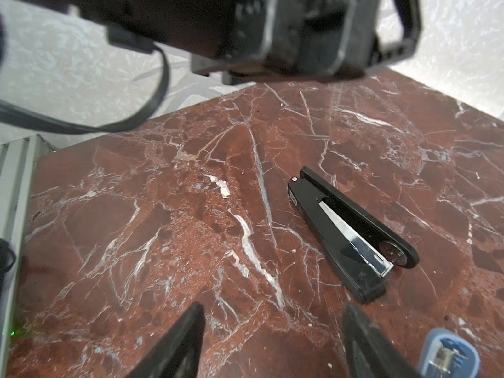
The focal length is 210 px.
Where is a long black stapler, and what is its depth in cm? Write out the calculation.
Location: (363, 248)
Edge pixels: (300, 174), (386, 274)
Apparent size = √((386 - 300)² + (274 - 174)²) = 132 px
Physical size ≈ 13.8 cm
Depth = focal length × physical size / apparent size = 210 × 13.8 / 132 = 22.0 cm
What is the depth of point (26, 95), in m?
0.35
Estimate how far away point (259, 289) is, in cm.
21.6
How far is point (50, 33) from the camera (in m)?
0.32
